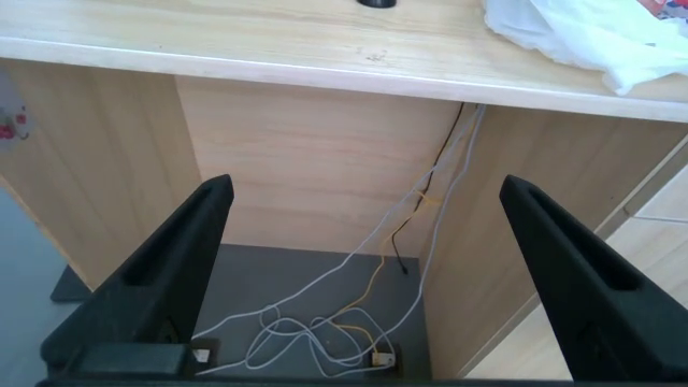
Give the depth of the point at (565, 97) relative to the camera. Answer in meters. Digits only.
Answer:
0.308
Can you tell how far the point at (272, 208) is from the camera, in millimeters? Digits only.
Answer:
1182
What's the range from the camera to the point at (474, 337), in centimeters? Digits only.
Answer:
84.0
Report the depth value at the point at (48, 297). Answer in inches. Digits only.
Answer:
42.2
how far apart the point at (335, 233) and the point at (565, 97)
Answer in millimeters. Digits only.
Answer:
1008
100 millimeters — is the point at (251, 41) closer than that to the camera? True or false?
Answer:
False.
